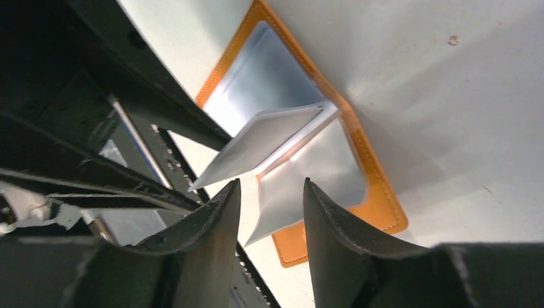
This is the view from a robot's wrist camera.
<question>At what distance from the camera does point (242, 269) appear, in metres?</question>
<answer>around 0.312 m</answer>
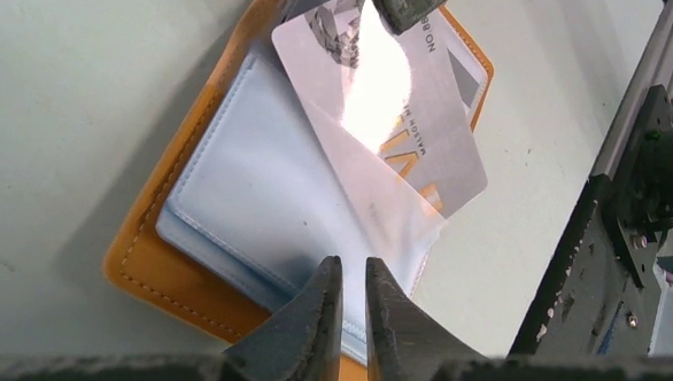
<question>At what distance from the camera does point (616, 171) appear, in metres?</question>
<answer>around 0.345 m</answer>
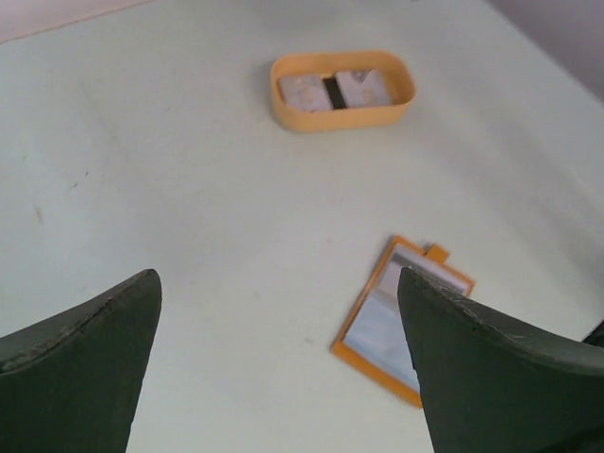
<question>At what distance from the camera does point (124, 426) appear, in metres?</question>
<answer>around 0.112 m</answer>
